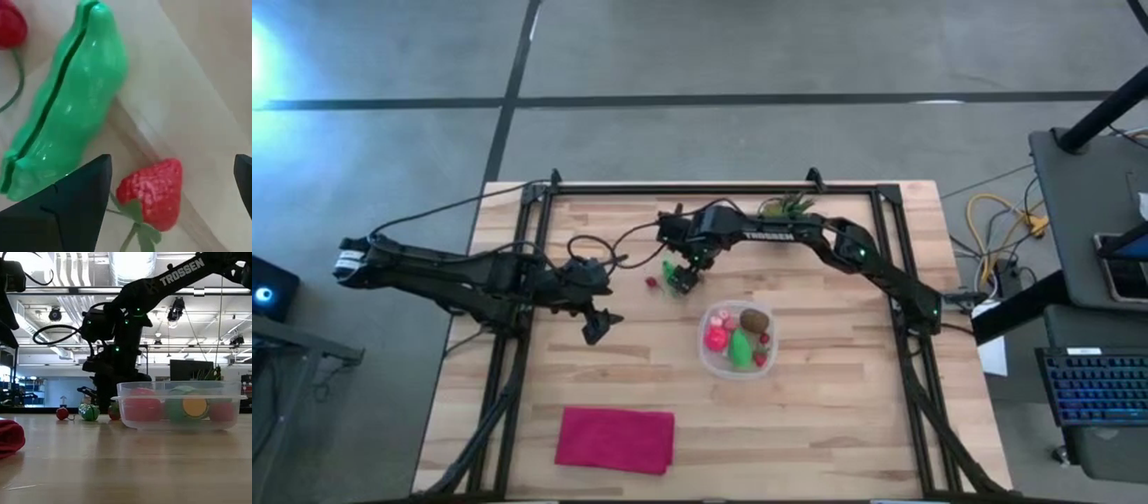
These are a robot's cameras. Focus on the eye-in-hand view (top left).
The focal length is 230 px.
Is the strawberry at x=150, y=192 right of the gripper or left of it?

Left.

